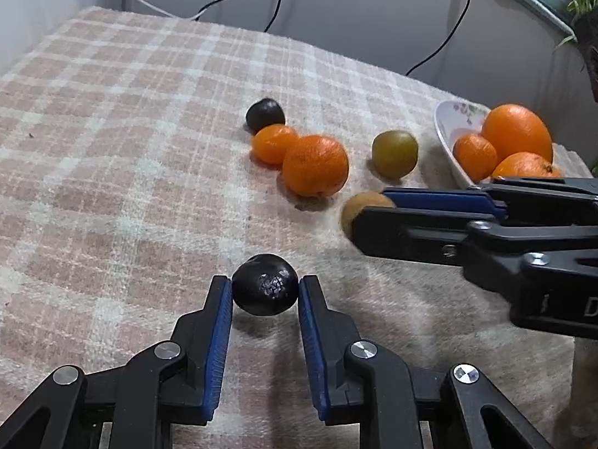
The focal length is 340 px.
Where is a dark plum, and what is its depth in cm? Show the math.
Location: (265, 285)
Opposite edges: (265, 253), (265, 316)
Size in the image = 316 - 253 = 63 px
True size ≈ 2.4 cm
Distance = focal length × true size / size in the image = 340 × 2.4 / 63 = 13.0 cm
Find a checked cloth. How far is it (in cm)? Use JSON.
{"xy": [51, 190], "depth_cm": 14.8}
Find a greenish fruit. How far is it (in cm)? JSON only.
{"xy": [394, 154], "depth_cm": 20.8}
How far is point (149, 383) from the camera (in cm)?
6.6
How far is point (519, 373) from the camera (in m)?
0.14
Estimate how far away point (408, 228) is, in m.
0.11
